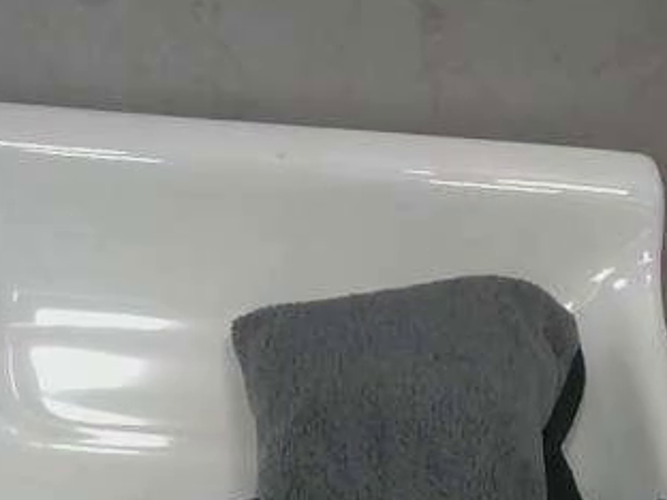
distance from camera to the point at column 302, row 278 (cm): 27
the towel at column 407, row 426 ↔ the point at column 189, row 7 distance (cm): 14
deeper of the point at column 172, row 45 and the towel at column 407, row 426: point at column 172, row 45
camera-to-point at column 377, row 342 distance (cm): 23
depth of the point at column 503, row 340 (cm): 23
